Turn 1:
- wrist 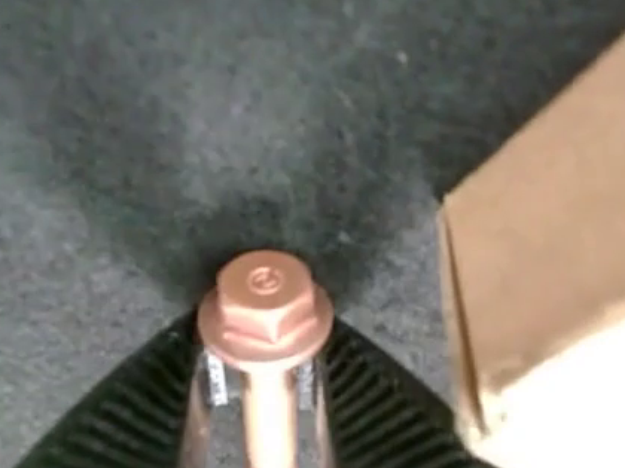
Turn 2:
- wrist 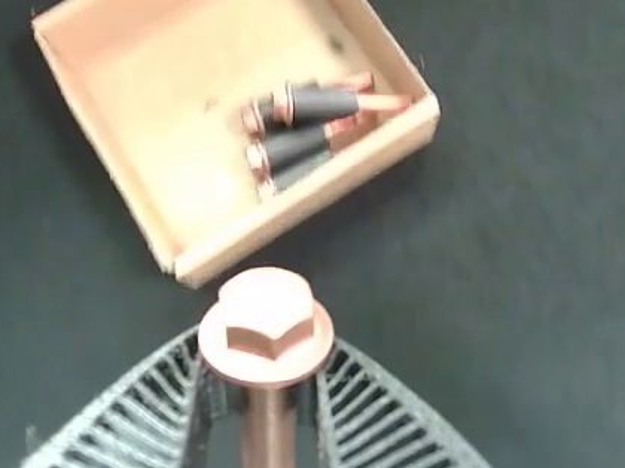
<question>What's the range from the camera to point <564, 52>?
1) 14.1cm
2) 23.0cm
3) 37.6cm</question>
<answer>3</answer>
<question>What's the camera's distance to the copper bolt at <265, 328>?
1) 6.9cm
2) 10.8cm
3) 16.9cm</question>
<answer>2</answer>
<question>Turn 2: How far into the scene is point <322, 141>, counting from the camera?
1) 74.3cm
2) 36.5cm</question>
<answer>2</answer>
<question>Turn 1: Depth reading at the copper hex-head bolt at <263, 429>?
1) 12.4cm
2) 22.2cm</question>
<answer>1</answer>
